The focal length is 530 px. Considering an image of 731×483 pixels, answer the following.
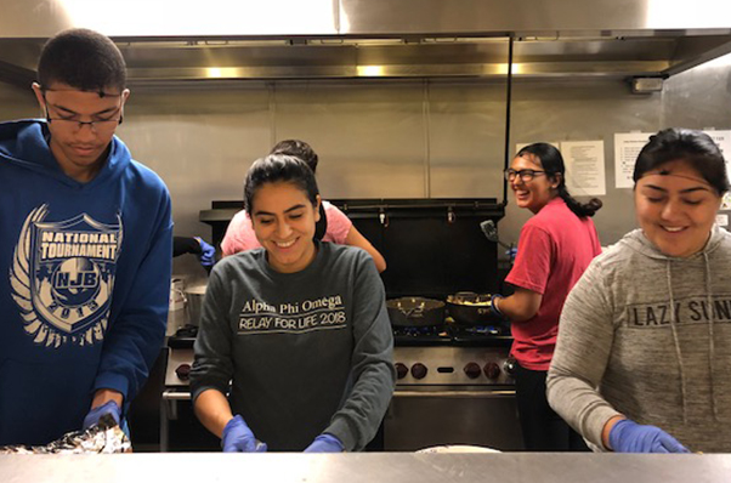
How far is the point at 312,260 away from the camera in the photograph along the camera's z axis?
126cm

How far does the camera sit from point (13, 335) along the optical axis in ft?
3.58

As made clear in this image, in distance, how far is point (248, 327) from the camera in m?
1.18

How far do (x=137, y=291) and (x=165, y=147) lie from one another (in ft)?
6.25

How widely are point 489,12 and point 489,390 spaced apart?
58.0 inches

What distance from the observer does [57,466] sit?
52cm

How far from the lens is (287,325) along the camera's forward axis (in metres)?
1.18

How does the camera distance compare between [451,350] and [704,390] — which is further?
[451,350]

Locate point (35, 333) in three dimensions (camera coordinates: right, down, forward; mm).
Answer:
(-683, 189, 1099)

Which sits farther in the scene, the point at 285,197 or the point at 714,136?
the point at 714,136

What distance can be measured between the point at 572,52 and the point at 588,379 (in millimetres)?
2166

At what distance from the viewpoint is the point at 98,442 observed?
896 millimetres

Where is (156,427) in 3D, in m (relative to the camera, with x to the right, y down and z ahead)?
(-0.88, 0.79, 2.25)

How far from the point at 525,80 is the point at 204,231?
1.92 m

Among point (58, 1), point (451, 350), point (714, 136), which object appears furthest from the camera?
point (714, 136)

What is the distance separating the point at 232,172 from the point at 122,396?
192 centimetres

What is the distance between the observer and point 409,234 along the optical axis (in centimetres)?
274

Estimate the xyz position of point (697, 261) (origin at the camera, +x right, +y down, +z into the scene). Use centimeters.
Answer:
(68, 4, 107)

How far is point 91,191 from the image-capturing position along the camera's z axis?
113cm

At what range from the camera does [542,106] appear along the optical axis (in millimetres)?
2842

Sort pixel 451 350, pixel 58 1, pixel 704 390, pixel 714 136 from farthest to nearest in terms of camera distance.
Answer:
pixel 714 136
pixel 451 350
pixel 58 1
pixel 704 390

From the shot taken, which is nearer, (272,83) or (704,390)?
(704,390)

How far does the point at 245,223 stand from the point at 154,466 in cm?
144
